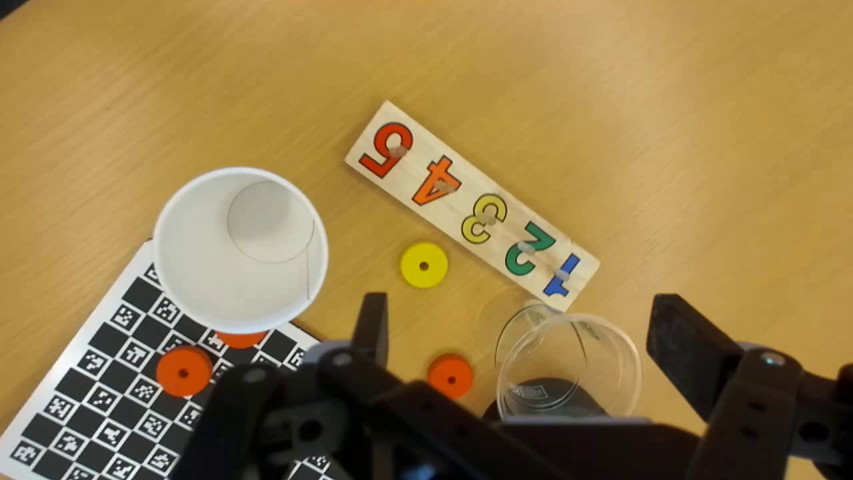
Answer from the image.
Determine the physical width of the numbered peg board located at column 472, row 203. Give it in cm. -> Something like 5.4 centimetres.
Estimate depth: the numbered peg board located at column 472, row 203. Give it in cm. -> About 37.1 centimetres.
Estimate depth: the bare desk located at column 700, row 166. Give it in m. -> The depth is 0.408 metres.
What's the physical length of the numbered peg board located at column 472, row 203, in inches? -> Around 8.5 inches long.
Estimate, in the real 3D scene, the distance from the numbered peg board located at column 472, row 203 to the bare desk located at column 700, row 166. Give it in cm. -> Around 19.9 centimetres.
